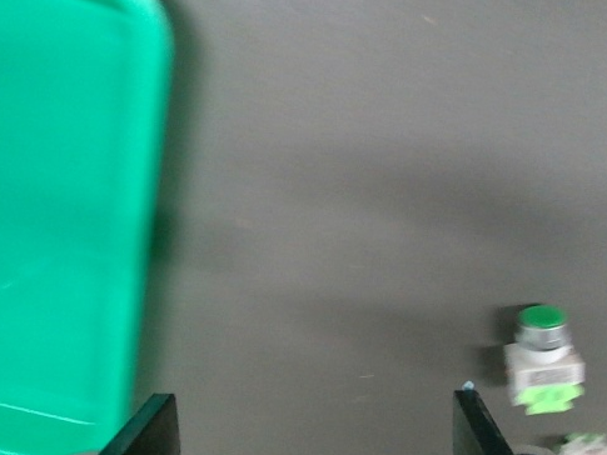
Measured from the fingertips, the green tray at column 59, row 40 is 24.2 centimetres away.
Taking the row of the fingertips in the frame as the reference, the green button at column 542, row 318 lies above it.
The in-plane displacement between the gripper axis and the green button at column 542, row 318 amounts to 12.9 centimetres to the right and 0.5 centimetres up.
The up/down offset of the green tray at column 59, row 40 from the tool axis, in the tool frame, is 16.2 centimetres up.
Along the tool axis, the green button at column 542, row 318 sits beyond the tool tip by 13.1 centimetres.
